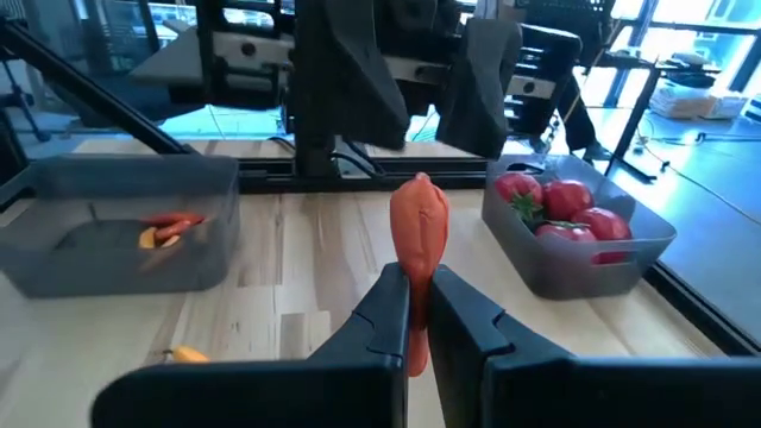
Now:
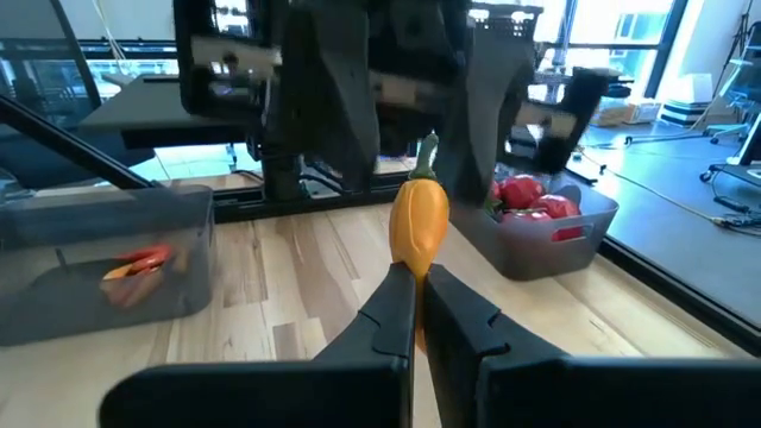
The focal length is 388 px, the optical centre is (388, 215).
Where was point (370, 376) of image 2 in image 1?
on the gripper
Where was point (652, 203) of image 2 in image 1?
[714, 209]
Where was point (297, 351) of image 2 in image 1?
[302, 344]
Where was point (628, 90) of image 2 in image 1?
[711, 81]
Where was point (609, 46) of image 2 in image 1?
[696, 28]
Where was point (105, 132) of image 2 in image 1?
[153, 84]
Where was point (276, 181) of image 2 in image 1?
[307, 156]
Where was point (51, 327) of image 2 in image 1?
[73, 286]
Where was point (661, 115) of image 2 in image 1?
[746, 112]
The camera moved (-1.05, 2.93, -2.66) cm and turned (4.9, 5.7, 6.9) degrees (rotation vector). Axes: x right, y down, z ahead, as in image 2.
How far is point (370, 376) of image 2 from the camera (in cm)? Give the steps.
In image 1: it moves with the camera, so can't triangulate
Depth by eye ≈ 3.4 cm
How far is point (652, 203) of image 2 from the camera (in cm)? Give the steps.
In image 1: (714, 209)
Lens distortion: small
With the camera's turn undone = (714, 209) rotated by (-4.9, -5.7, -6.9) degrees = (652, 207)
Shift in y = 207 - 203 = 4 px, too small to triangulate
Depth by eye ≈ 269.2 cm
